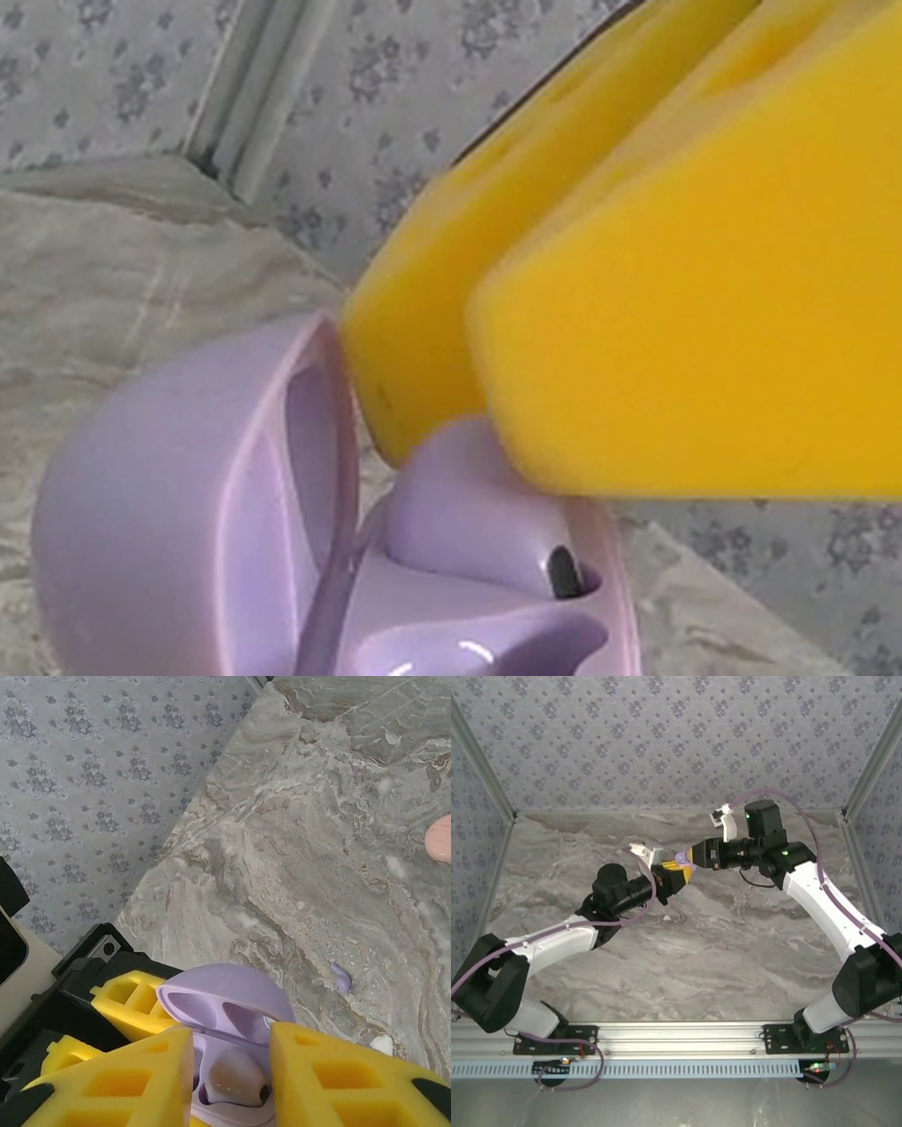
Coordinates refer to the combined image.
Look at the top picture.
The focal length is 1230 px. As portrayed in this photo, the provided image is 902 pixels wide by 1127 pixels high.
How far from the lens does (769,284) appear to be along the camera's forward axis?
0.244 ft

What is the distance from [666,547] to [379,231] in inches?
11.45

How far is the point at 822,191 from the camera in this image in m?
0.072

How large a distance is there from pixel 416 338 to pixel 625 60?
0.036 m

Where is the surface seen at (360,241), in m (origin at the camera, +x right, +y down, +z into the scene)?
(-0.060, -0.065, 0.818)

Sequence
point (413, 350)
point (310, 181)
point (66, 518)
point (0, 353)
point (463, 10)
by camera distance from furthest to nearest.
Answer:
1. point (310, 181)
2. point (463, 10)
3. point (0, 353)
4. point (413, 350)
5. point (66, 518)

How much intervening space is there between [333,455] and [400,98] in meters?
0.705

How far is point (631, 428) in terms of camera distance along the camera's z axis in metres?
0.079

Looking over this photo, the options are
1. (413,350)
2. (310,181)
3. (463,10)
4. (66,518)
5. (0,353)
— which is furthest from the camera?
(310,181)

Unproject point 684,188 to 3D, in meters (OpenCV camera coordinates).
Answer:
(0.014, -0.009, 0.074)

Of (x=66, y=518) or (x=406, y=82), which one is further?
(x=406, y=82)

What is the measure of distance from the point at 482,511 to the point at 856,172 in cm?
3.4

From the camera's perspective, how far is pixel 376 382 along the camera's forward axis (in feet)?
0.341

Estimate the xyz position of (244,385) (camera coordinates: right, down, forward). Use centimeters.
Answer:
(-1.3, 0.3, 7.8)

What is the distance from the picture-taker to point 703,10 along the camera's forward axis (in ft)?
0.401

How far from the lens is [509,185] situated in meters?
0.110

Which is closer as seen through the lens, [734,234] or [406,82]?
[734,234]

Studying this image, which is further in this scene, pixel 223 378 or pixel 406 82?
pixel 406 82

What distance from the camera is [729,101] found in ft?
0.253

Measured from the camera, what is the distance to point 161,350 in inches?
23.28

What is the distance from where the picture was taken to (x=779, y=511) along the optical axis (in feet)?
2.330

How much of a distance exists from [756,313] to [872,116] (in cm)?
1.3

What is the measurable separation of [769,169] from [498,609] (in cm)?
3.3
